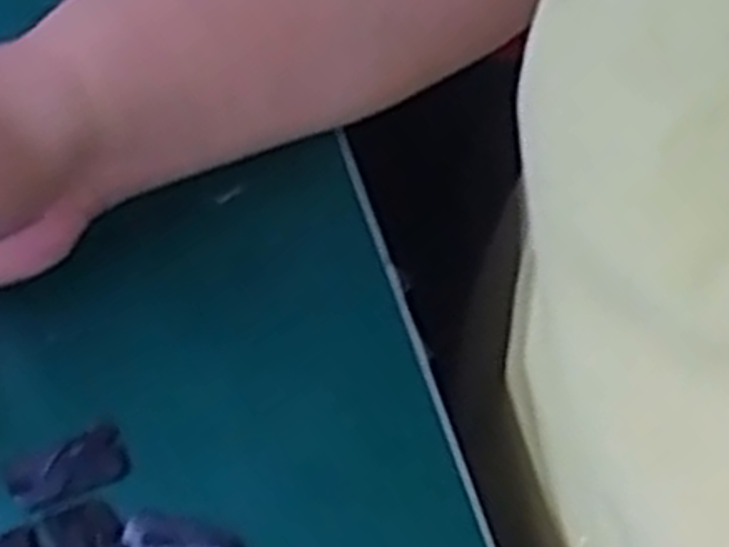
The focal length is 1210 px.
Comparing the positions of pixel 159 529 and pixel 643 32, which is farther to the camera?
pixel 159 529

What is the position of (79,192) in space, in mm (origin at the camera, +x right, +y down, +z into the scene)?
(-81, -23, 351)

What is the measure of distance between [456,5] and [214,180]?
0.094 metres

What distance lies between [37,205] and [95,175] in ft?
0.063

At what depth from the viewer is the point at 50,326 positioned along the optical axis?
0.382 m

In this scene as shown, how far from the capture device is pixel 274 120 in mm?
373

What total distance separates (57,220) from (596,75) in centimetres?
16.3

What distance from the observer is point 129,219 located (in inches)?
15.03

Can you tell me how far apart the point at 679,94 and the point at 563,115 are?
0.131 feet

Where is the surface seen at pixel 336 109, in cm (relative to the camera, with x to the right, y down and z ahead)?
(-0.9, -5.2, 38.5)

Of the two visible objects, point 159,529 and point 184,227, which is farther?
point 184,227

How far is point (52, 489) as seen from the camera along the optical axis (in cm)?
35.9

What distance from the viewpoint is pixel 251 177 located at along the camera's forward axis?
1.291ft

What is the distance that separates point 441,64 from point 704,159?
0.527 feet

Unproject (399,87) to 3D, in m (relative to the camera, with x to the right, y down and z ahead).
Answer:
(0.012, -0.060, 0.394)

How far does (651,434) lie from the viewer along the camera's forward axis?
0.265 metres

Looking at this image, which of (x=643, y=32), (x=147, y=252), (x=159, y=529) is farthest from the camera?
(x=147, y=252)

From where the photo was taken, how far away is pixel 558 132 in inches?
11.57

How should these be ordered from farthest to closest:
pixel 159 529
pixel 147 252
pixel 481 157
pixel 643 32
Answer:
pixel 481 157, pixel 147 252, pixel 159 529, pixel 643 32

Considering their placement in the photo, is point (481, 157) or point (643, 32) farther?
point (481, 157)

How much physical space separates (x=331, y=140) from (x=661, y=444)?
0.570 ft

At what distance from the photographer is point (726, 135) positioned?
247 mm

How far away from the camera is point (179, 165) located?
14.45 inches
